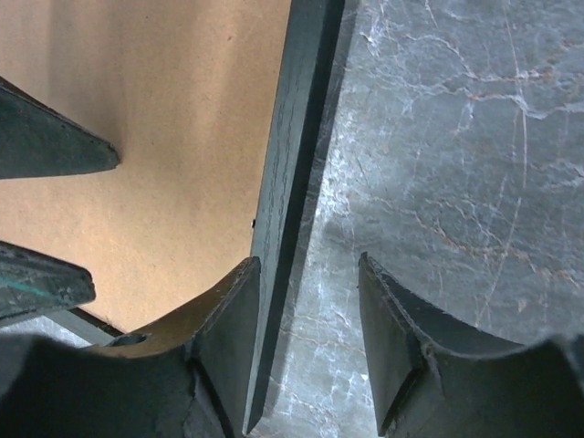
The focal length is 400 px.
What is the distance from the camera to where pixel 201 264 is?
204mm

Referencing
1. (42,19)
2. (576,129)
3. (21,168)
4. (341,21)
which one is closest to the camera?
(576,129)

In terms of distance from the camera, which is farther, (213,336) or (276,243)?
(276,243)

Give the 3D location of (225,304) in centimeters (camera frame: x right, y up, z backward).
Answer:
(-1.6, -2.0, -9.5)

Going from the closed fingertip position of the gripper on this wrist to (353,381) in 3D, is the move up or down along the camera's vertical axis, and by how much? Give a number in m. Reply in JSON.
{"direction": "down", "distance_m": 0.059}

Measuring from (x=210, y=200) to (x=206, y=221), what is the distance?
11 mm

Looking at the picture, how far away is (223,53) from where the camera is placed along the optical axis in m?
0.171

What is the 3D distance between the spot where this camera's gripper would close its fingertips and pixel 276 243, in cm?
3.2

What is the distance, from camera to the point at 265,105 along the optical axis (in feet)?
0.550

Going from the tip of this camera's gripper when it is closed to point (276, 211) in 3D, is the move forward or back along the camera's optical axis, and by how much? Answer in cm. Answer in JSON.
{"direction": "forward", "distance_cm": 2.6}

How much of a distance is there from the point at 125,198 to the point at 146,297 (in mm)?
57

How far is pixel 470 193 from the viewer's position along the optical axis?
0.466ft

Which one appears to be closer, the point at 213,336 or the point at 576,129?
the point at 213,336

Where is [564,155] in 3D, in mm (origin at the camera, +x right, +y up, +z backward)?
(91, 21, -126)

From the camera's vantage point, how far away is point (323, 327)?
18.4 cm

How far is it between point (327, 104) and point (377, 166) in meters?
0.033

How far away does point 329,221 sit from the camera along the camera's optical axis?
17.1cm

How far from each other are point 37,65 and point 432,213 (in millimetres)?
227

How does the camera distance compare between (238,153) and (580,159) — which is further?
(238,153)

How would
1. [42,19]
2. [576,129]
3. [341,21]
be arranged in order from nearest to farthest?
[576,129] < [341,21] < [42,19]

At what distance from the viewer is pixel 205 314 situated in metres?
0.090

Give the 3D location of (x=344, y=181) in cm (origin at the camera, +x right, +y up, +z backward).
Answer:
(2.2, 1.6, -16.4)

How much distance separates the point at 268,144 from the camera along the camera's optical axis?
0.556 feet

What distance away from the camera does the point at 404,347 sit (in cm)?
6.8

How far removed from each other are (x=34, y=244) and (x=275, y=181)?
0.616ft

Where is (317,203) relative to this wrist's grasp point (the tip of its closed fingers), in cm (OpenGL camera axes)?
(0.5, 2.4, -2.3)

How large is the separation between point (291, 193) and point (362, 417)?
0.111 metres
